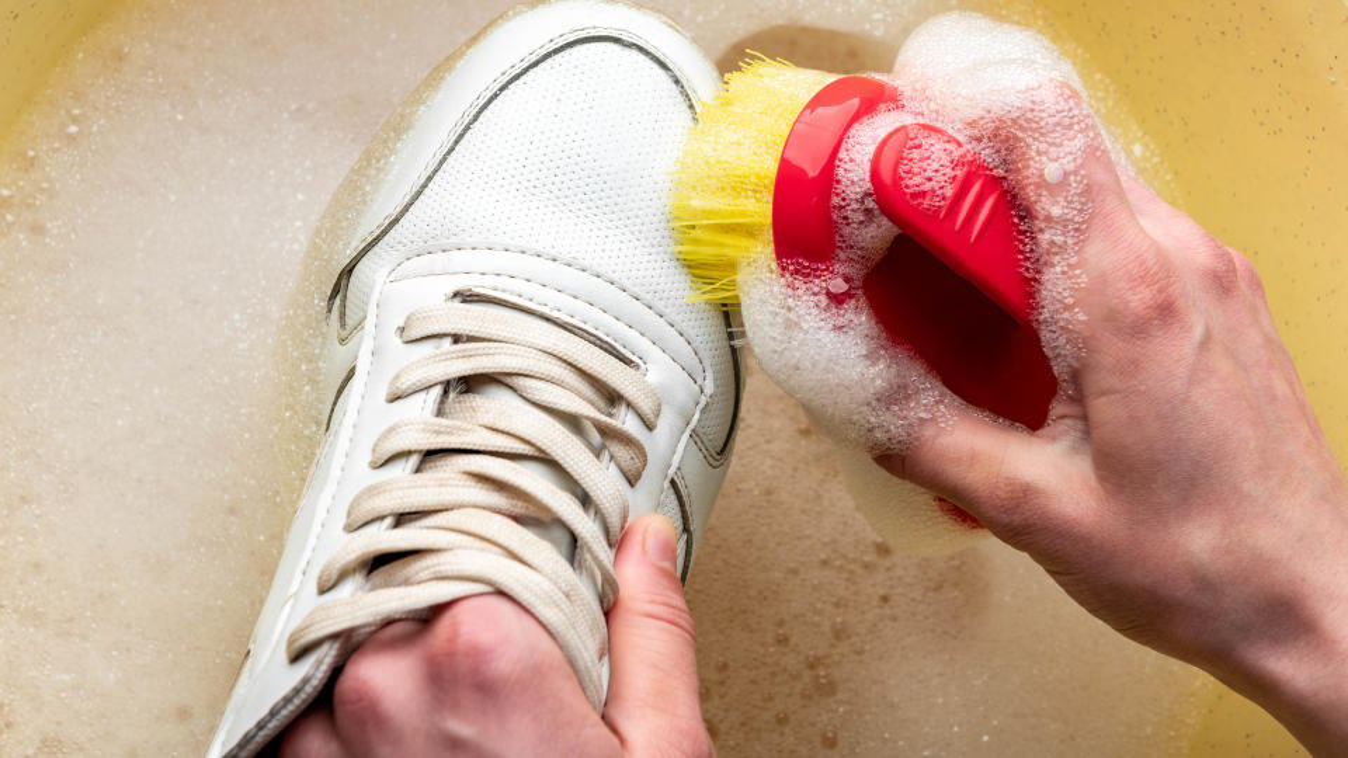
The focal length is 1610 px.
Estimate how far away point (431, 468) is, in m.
0.385
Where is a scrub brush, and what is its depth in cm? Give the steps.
Location: (907, 284)
Edges: (730, 73), (1029, 427)
Size in pixels = √((1029 − 730)² + (427 − 73)²) = 463 px
True size ≈ 11.3 cm
Distance = focal length × true size / size in pixels = 1610 × 11.3 / 463 = 39.3 cm
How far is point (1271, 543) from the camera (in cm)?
36.0
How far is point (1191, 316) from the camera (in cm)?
35.7
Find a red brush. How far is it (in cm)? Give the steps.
Location: (933, 253)
Edges: (806, 104), (1048, 410)
Size in pixels = √((1048 − 806)² + (410 − 104)²) = 390 px
True size ≈ 9.3 cm
Distance = focal length × true size / size in pixels = 1610 × 9.3 / 390 = 38.4 cm
